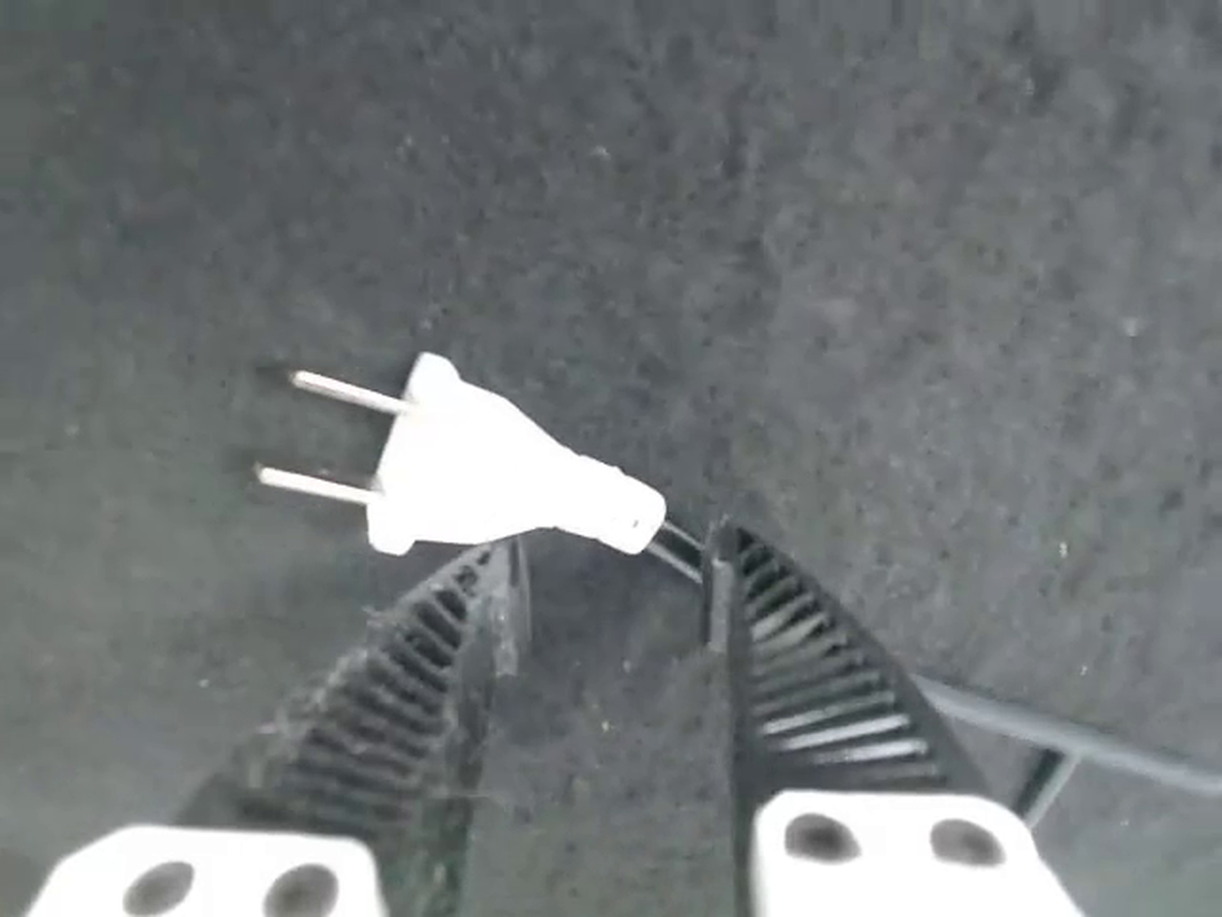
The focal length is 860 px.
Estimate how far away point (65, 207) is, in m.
0.10
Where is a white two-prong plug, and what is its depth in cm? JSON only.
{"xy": [478, 478], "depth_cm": 11.9}
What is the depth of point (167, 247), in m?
0.10
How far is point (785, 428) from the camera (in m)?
0.12
